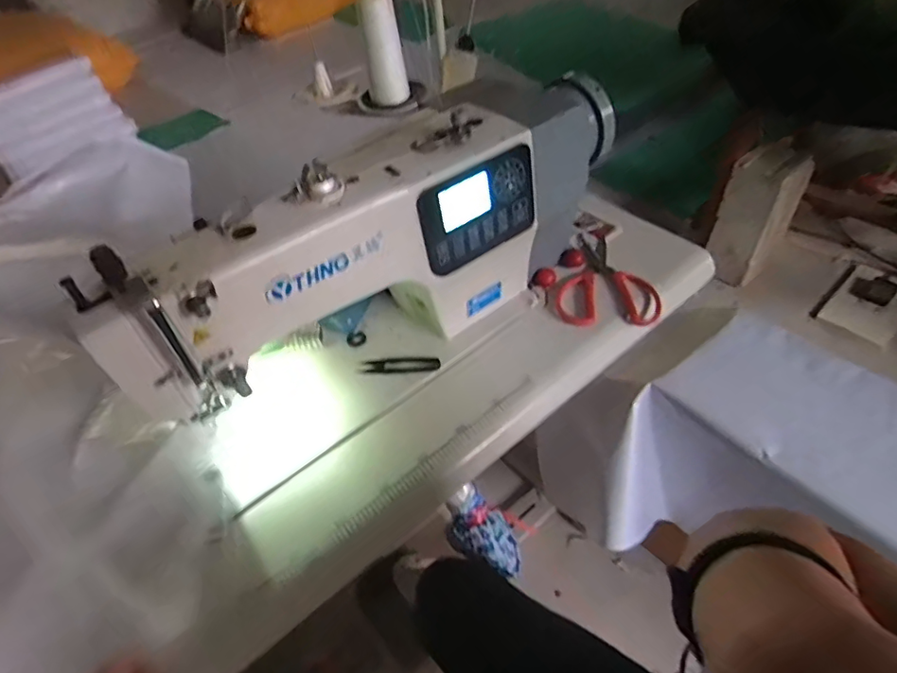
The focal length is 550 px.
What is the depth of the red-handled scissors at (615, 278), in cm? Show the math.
Edge pixels: (550, 296), (661, 297)
Physical size across the view ≈ 14.8 cm
Size in the image = √((661 − 550)² + (297 − 296)²) = 111 px
Distance = focal length × physical size / size in the image = 550 × 14.8 / 111 = 73.3 cm
